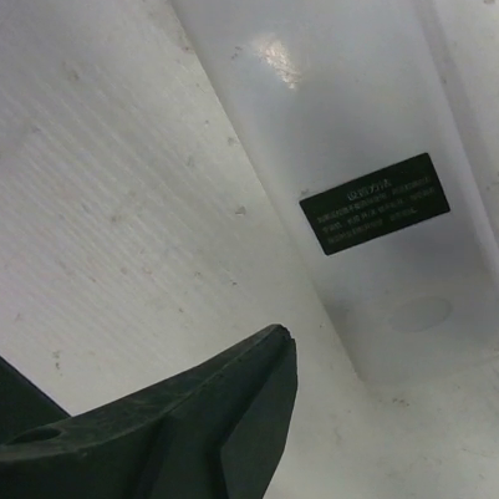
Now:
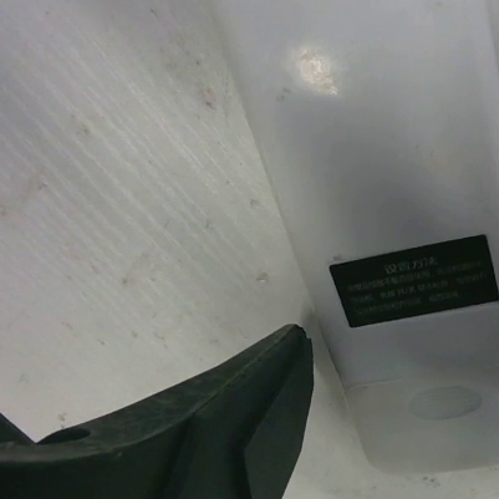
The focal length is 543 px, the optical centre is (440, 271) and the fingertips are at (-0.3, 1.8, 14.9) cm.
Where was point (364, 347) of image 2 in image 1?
[341, 272]
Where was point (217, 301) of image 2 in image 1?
[200, 236]
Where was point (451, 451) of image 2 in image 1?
[430, 358]
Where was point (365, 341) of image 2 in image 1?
[340, 266]
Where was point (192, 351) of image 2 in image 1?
[178, 284]
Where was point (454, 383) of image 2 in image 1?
[425, 295]
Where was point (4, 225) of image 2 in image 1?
[0, 169]
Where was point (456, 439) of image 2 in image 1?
[434, 347]
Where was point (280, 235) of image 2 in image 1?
[253, 173]
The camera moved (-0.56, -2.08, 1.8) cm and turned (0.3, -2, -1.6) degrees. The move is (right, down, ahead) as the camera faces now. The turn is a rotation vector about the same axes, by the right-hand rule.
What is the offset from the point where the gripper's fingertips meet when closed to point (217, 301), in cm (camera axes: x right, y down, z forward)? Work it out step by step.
Same point in image 1: (200, 236)
Lens distortion: small
Without the rotation = (200, 236) rotated by (-0.3, 2, 1.6) degrees = (223, 233)
Parallax in y = 233 - 301 = -68 px
Pixels from centre = 233 - 271 = -38 px
Depth = (focal length · move down - pixels from centre · move ahead) / parallax = (543 · (-2.08) - (-38) · 1.8) / (-68) = (-1129.44 - (-68.4)) / (-68) = -1061.04 / (-68) = 15.6 cm
Right of the camera = (x - centre x) · depth / focal length = (217 - 440) · 15.6 / 543 = -6.4 cm
Down from the camera = (y - centre y) · depth / focal length = (301 - 271) · 15.6 / 543 = 0.9 cm
Offset = (right, down, depth) - fingertips = (-6.4, 0.9, 15.6) - (-0.3, 1.8, 14.9) = (-6.1, -0.9, 0.7) cm
Would the fingertips close on that exact spot? no
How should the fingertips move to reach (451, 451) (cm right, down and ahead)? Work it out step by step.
Same point in image 1: (430, 358)
Lens distortion: small
Without the rotation = (430, 358) rotated by (-0.3, 2, 1.6) degrees = (446, 361)
Parallax in y = 361 - 451 = -90 px
Pixels from centre = 361 - 271 = 90 px
Depth = (focal length · move down - pixels from centre · move ahead) / parallax = (543 · (-2.08) - 90 · 1.8) / (-90) = (-1129.44 - 162) / (-90) = -1291.44 / (-90) = 14.3 cm
Right of the camera = (x - centre x) · depth / focal length = (451 - 440) · 14.3 / 543 = 0.3 cm
Down from the camera = (y - centre y) · depth / focal length = (451 - 271) · 14.3 / 543 = 4.7 cm
Offset = (right, down, depth) - fingertips = (0.3, 4.7, 14.3) - (-0.3, 1.8, 14.9) = (0.6, 2.9, -0.6) cm
Would the fingertips close on that exact spot? maybe
